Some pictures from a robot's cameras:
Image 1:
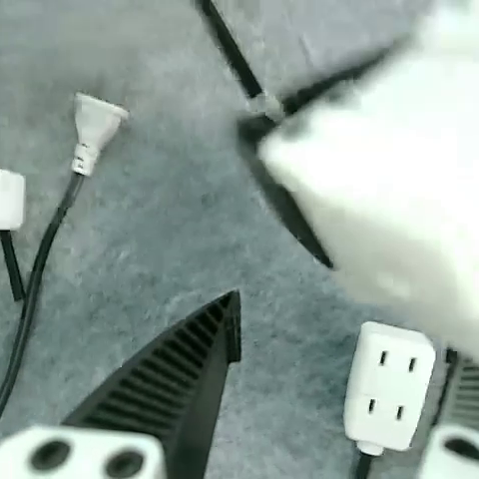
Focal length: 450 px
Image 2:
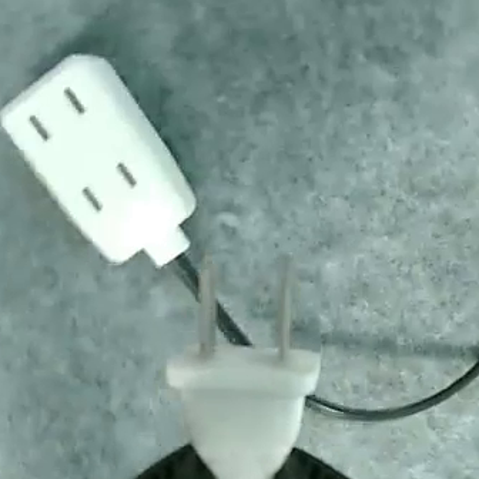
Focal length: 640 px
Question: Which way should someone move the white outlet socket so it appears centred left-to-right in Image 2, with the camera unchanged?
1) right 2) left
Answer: 1

